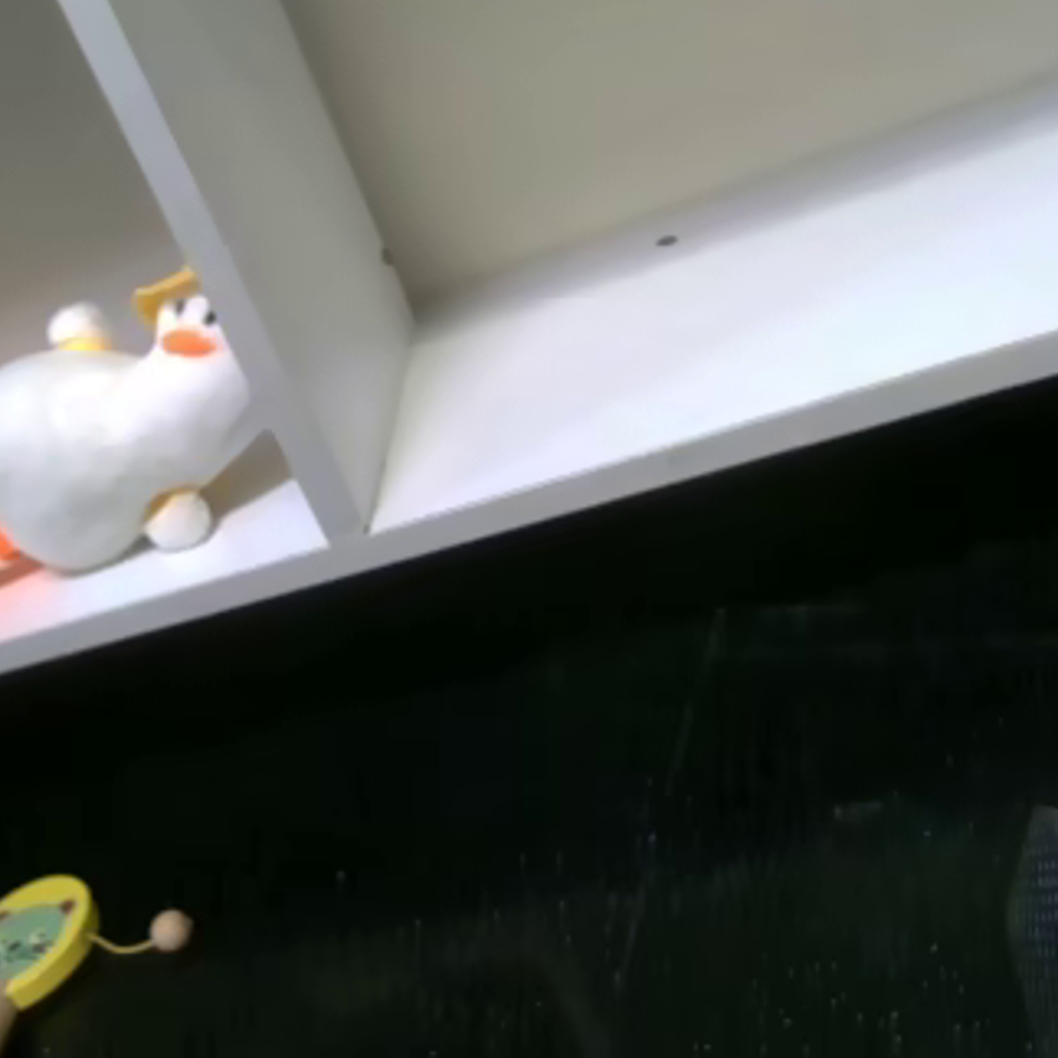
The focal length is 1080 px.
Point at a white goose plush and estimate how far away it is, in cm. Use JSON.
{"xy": [106, 430], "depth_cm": 34.4}
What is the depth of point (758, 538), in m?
0.39
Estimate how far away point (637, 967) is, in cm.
26.6
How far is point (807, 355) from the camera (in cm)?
30.7
